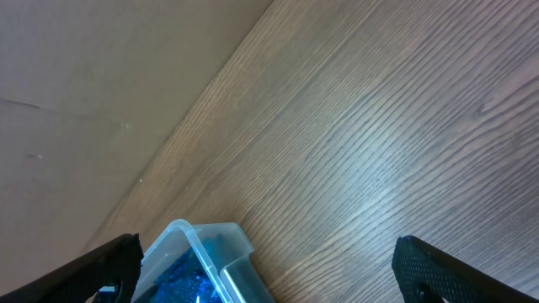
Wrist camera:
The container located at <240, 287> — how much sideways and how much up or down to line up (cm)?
Jog 4.0 centimetres to the left and 27.0 centimetres down.
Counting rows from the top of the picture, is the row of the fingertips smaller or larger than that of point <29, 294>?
The row number is smaller for the fingertips.
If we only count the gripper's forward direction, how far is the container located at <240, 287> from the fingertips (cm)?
Roughly 20.2 centimetres.
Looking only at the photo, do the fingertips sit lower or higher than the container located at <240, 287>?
The fingertips are higher in the photo.
